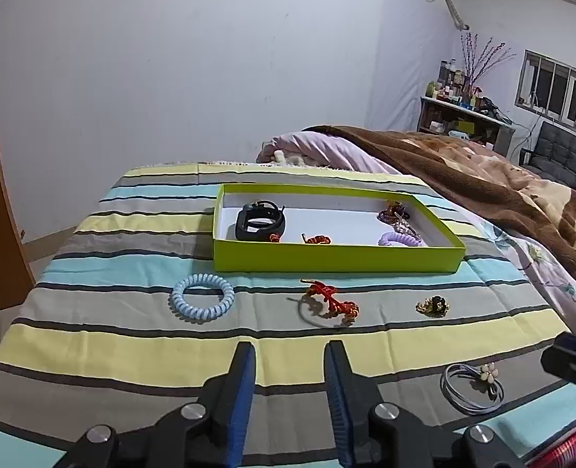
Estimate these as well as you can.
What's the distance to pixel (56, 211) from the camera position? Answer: 109.4 centimeters
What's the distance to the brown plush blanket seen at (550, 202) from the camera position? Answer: 80.1 centimeters
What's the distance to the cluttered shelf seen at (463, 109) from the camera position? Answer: 209.1 centimeters
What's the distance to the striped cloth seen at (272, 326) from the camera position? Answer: 24.2 centimeters
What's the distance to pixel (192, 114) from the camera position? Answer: 130.8 centimeters
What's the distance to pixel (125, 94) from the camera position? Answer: 108.6 centimeters
